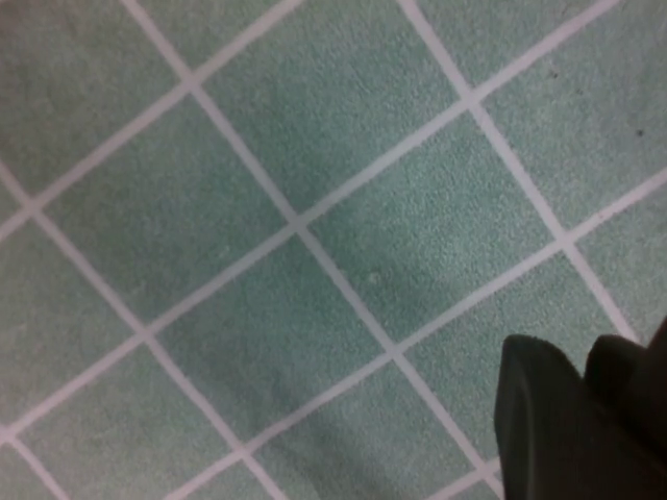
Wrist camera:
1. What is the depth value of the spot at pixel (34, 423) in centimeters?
23
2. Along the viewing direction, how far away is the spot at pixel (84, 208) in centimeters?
21
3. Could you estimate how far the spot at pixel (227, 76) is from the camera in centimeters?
20
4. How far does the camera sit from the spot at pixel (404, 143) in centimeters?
20
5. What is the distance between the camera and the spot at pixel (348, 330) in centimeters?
21
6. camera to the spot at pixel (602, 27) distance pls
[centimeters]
19
